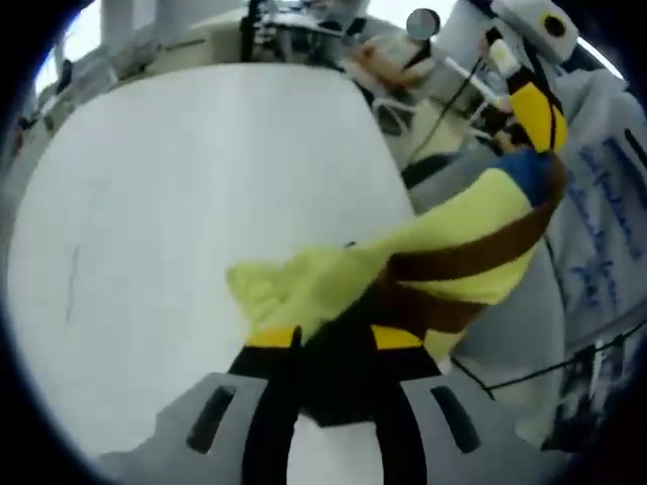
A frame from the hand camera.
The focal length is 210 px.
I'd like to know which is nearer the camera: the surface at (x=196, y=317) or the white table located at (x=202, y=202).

The surface at (x=196, y=317).

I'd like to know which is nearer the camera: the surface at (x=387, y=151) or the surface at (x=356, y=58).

The surface at (x=387, y=151).

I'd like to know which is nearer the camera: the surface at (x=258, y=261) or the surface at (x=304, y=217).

The surface at (x=258, y=261).

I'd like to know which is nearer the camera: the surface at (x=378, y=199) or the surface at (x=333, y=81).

The surface at (x=378, y=199).

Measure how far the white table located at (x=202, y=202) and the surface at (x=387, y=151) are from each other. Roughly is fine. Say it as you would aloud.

Thirty-four centimetres.

